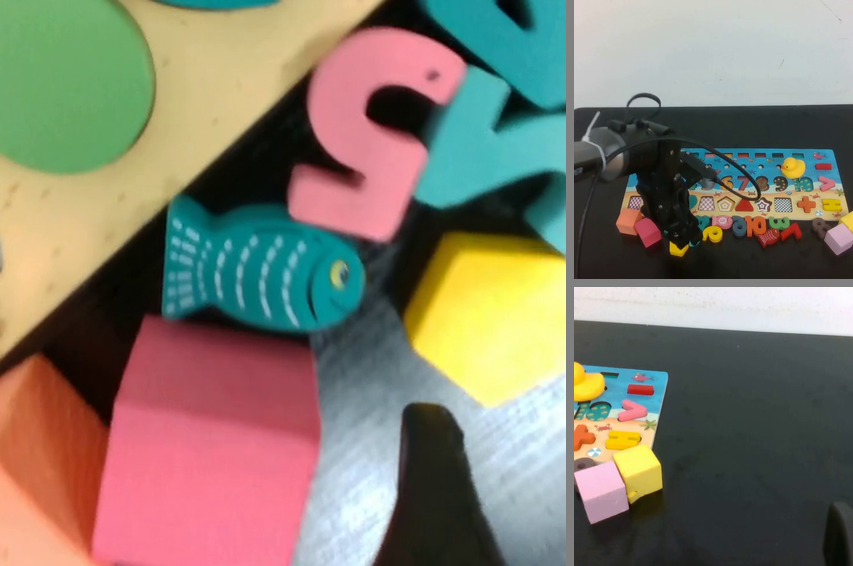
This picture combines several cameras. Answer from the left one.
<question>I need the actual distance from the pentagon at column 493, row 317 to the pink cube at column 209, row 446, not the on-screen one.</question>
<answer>Approx. 6.1 centimeters.</answer>
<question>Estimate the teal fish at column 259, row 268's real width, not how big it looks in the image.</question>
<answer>Approx. 2.4 centimeters.</answer>
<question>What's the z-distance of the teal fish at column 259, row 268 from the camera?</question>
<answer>Approx. 14.8 centimeters.</answer>
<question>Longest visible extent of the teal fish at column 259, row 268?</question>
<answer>Approx. 3.9 centimeters.</answer>
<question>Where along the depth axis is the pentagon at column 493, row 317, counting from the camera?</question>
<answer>Approx. 15.3 centimeters.</answer>
